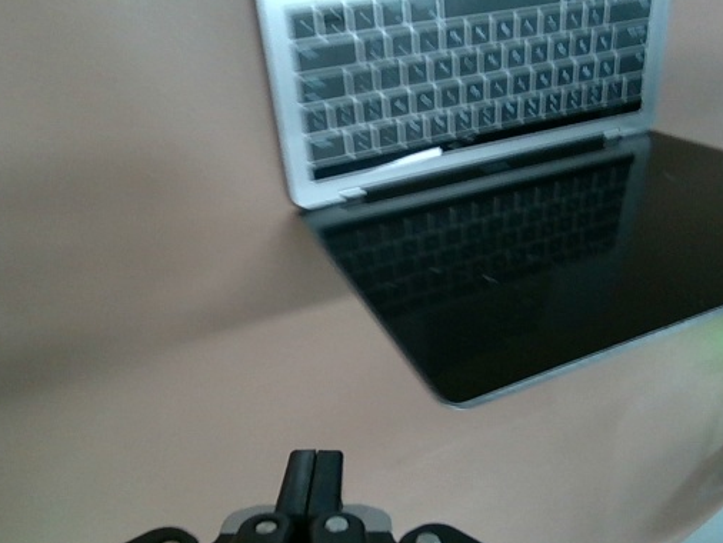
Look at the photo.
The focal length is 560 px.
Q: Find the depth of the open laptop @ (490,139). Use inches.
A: It's about 15.8 in away.
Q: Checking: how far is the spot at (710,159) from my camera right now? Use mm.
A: I'd estimate 383 mm.
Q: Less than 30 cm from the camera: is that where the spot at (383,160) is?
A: no
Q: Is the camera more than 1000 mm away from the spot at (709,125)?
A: no
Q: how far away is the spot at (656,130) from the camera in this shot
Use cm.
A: 44.9 cm, roughly.
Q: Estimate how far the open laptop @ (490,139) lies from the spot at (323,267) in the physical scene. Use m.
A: I'd say 0.152 m.
